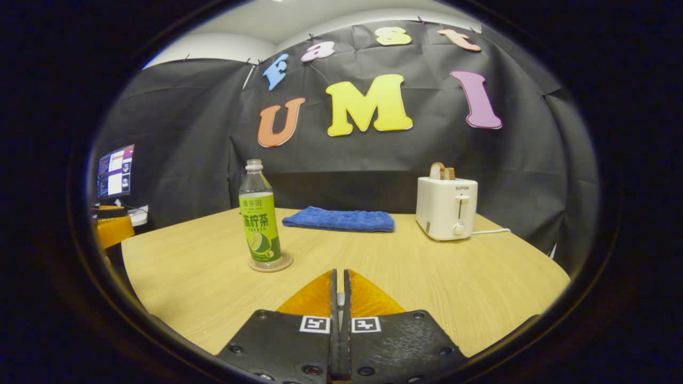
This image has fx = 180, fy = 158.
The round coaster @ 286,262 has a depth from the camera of 28.2 cm.
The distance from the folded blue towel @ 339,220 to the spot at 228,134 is 104.3 cm.
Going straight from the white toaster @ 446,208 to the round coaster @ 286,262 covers 36.6 cm.
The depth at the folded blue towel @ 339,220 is 51.8 cm.
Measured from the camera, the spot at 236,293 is 17.0 cm away.
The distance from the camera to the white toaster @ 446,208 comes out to 34.1 cm.
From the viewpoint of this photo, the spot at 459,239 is 34.5 cm away.
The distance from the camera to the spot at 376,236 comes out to 43.0 cm.
